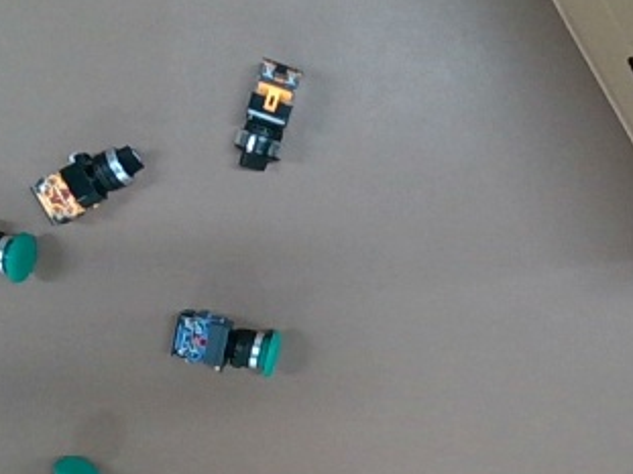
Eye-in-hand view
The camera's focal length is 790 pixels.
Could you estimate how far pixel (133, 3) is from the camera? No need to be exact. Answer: It's about 59 centimetres away.
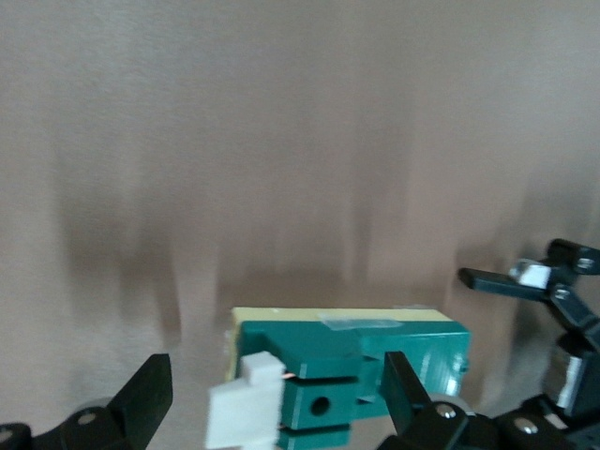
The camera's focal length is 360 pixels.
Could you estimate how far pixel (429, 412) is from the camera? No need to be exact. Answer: It's about 10 centimetres away.
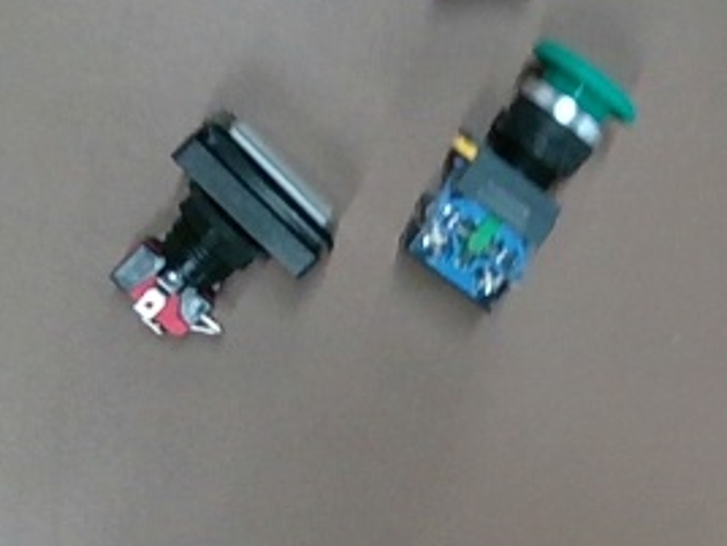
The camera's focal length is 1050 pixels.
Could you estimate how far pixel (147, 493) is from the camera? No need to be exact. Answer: It's about 35 centimetres away.
